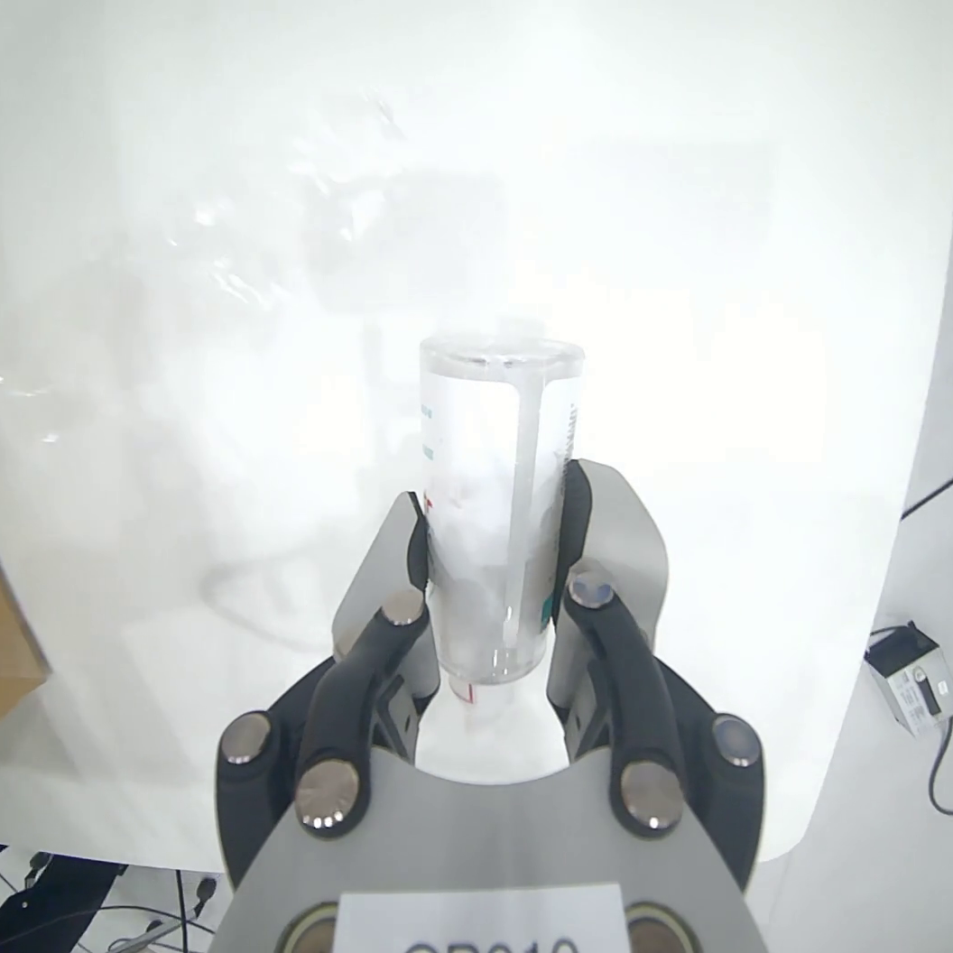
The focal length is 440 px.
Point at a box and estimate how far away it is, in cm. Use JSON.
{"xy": [906, 663], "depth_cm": 84.5}
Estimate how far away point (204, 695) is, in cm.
21.6
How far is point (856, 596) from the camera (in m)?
0.18
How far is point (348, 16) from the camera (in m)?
0.12
